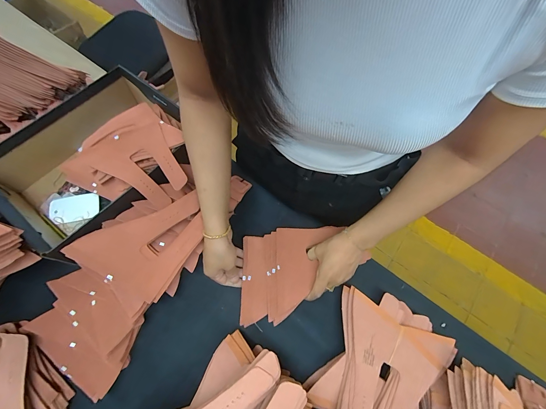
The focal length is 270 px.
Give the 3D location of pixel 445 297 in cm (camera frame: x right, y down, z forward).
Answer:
(80.6, 43.6, 125.9)

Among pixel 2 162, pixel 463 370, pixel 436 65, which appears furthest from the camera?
pixel 2 162

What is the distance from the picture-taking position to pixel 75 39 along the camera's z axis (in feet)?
3.830

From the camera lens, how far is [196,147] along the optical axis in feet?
1.305

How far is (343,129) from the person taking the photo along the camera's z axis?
0.253m

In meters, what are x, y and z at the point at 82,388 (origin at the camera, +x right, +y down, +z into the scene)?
(-0.301, 0.290, 0.424)

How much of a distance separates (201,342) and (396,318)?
1.097 feet

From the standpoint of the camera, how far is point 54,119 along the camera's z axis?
1.718 ft

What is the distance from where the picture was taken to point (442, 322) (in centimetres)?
50.6

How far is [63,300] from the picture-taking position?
44.5cm

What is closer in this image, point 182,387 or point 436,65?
point 436,65

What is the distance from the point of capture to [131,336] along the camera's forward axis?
0.443 m

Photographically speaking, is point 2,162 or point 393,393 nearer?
point 393,393

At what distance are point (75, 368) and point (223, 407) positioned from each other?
0.272 m

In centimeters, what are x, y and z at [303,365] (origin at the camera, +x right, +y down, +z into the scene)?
(5.2, 27.8, 46.2)

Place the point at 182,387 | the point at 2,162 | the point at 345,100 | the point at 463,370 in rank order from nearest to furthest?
1. the point at 345,100
2. the point at 463,370
3. the point at 182,387
4. the point at 2,162

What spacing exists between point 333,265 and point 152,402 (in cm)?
35.7

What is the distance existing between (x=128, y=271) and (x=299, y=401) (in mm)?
324

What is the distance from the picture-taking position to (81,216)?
532 millimetres

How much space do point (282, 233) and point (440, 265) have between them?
1.172 meters

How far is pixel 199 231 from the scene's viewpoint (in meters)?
0.462

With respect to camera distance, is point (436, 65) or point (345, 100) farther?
point (345, 100)

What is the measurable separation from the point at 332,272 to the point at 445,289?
3.740ft
